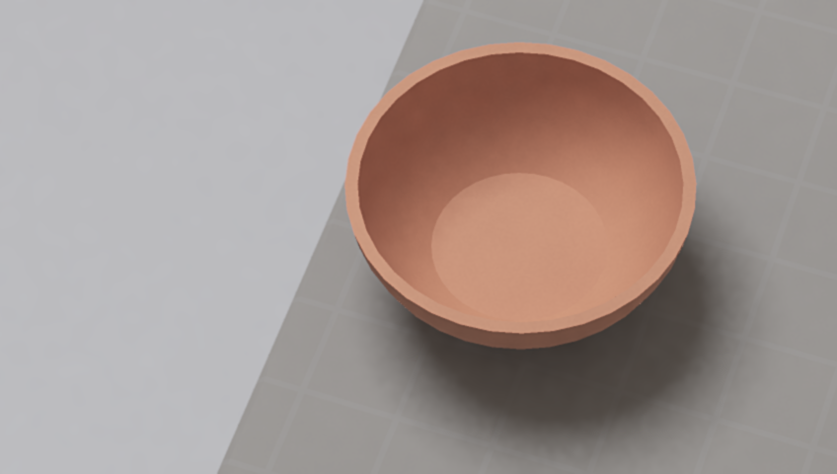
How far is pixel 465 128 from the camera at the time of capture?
0.84 metres

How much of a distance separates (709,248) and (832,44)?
70 mm

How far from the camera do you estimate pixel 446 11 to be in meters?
0.88

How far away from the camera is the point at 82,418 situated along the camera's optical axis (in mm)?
1862

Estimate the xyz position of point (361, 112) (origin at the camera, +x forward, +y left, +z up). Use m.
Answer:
(1.970, 0.033, 0.072)

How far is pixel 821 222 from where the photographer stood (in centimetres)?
84.1

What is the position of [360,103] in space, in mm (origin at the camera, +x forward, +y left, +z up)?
(1974, 33, 77)

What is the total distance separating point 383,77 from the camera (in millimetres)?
1984

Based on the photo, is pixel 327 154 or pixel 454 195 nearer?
pixel 454 195

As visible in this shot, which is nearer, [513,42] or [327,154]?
[513,42]

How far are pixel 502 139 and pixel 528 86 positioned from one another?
0.050 feet

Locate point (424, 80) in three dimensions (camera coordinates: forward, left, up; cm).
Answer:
(83.0, -0.2, 3.8)

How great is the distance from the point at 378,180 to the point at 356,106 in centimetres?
114.7

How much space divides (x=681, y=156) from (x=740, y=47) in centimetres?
6.5

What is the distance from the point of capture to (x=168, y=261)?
1917mm

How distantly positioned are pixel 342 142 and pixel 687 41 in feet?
3.58

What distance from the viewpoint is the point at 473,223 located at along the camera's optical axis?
0.84m

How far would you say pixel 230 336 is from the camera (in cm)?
188.9

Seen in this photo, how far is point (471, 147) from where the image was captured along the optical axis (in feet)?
2.77

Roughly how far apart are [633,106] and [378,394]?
93 millimetres
